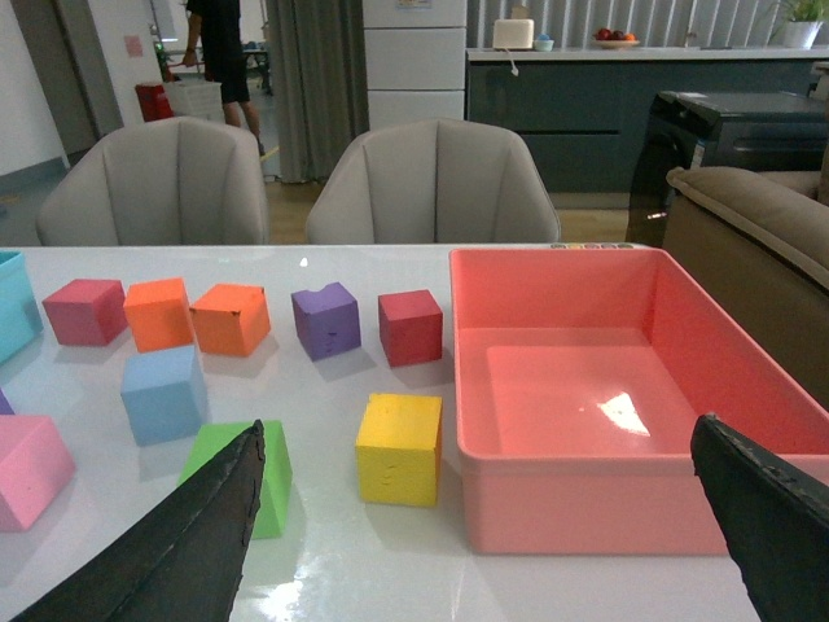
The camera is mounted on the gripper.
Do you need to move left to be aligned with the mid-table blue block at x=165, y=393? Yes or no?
Yes.

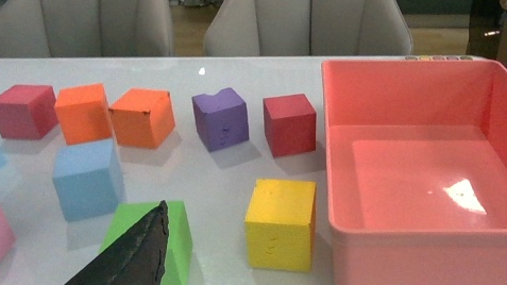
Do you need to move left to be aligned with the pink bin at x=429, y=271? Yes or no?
No.

